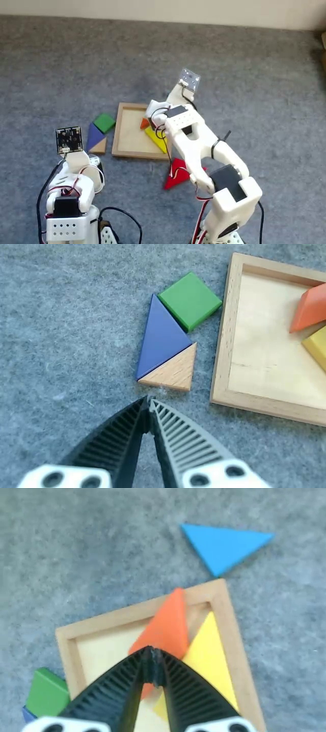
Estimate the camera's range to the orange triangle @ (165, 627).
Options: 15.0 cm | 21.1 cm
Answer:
15.0 cm
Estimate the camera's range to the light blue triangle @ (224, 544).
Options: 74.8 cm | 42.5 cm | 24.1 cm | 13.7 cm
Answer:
13.7 cm
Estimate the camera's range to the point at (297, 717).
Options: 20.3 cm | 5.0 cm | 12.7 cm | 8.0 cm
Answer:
12.7 cm
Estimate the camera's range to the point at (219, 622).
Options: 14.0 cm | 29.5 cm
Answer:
14.0 cm
